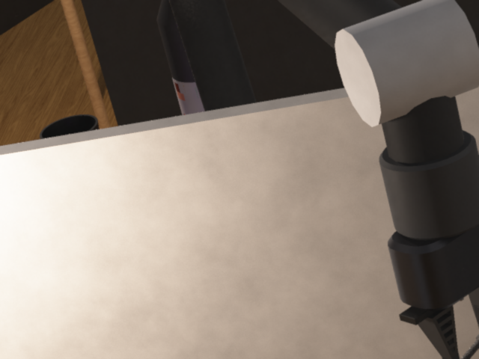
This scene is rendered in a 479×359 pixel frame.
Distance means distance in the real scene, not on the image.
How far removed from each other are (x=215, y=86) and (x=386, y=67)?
1.982 feet

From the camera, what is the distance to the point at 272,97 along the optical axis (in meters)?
2.469

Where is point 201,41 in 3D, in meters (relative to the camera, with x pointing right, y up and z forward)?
(-0.041, 0.148, 1.676)

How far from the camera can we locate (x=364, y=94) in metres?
1.131

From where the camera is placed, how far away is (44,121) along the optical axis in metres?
4.071

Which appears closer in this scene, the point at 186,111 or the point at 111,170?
the point at 111,170

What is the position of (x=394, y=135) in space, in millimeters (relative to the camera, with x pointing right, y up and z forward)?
(114, 32, 1143)

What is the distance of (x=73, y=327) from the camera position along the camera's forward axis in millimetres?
1451

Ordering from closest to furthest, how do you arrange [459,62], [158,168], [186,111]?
[459,62], [158,168], [186,111]

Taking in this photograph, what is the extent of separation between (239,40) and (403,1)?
26.2cm

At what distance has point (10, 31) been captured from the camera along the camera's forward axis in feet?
15.687

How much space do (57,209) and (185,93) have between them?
609mm

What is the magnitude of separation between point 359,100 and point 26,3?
3.808 m

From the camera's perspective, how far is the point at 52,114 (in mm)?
4104

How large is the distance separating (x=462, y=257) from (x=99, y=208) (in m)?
0.365

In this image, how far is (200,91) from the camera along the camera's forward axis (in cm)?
170.5

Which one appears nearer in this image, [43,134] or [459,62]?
[459,62]

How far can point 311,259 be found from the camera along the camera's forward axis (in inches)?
54.74

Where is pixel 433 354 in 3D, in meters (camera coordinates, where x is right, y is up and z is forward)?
(0.177, -0.160, 1.424)

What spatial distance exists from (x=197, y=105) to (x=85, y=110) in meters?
2.127

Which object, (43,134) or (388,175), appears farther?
(43,134)

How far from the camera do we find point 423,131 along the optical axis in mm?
1131

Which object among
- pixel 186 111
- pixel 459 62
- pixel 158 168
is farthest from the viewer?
pixel 186 111
